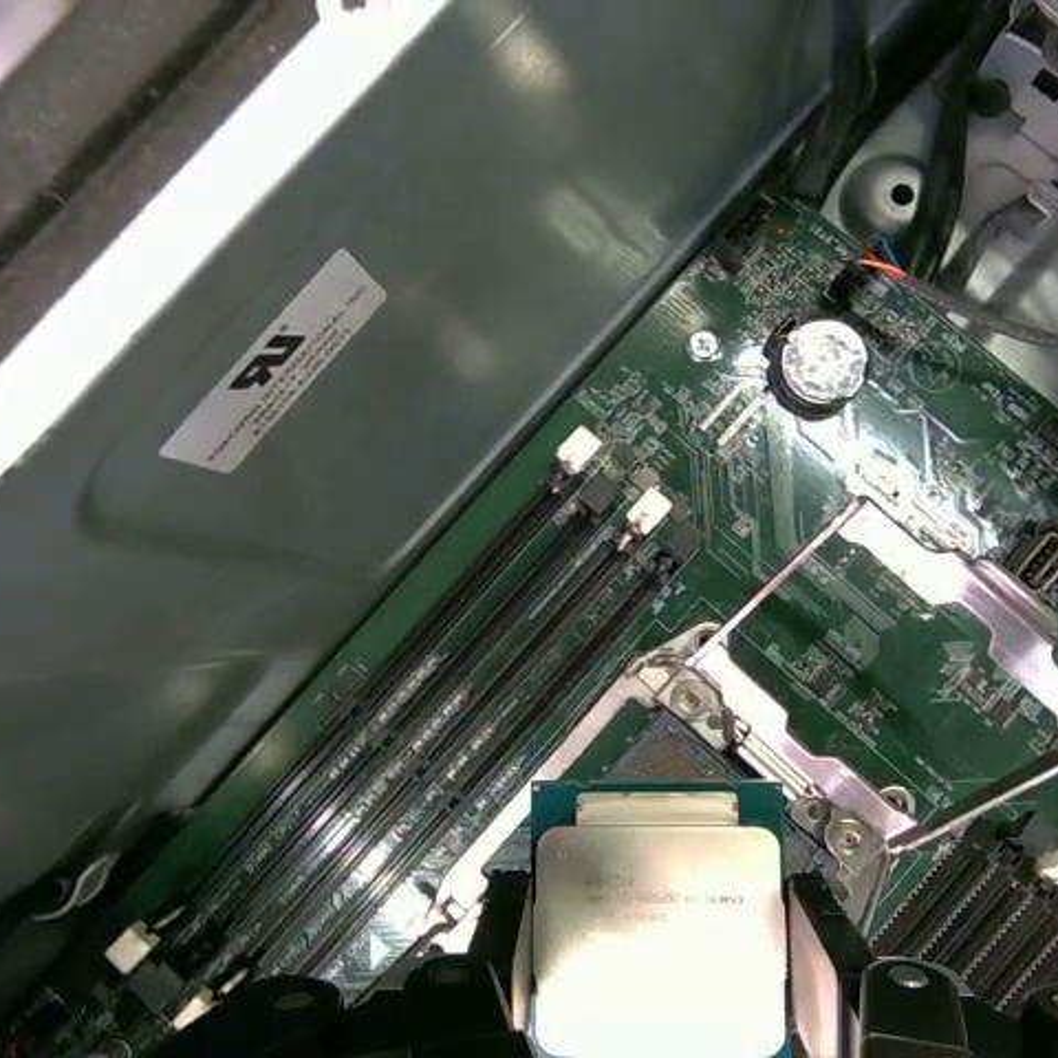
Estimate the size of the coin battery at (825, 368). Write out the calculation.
Physical size ≈ 2.4 cm
Edges: (765, 374), (868, 365)
Size in pixels = √((868 − 765)² + (374 − 365)²) = 103 px
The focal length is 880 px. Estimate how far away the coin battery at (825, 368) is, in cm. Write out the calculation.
Distance from the camera = focal length × physical size ÷ size in pixels = 880 × 2.4 ÷ 103 = 20.5 cm
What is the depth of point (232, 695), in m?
0.18
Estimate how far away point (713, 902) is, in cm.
14.9
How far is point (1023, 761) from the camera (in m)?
0.20
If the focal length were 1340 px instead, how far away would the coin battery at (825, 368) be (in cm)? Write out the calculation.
Distance from the camera = focal length × physical size ÷ size in pixels = 1340 × 2.4 ÷ 103 = 31.2 cm
